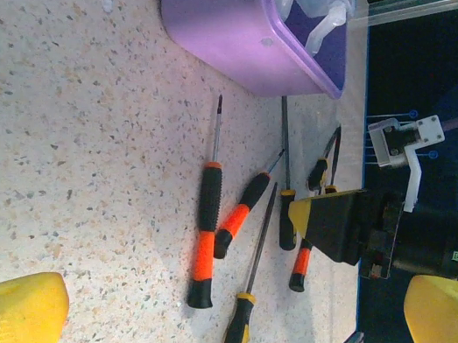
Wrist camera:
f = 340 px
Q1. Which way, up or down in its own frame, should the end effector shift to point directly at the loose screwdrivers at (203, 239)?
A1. down

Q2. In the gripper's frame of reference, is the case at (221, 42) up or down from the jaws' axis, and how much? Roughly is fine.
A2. up 2 inches

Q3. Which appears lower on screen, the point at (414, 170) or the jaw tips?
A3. the jaw tips

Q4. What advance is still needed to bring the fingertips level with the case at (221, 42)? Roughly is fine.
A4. 5 inches

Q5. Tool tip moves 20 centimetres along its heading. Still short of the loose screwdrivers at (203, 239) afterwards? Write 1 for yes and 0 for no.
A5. 0

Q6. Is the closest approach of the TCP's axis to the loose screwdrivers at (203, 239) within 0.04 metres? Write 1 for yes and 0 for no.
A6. 0

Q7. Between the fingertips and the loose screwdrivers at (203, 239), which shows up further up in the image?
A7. the loose screwdrivers at (203, 239)

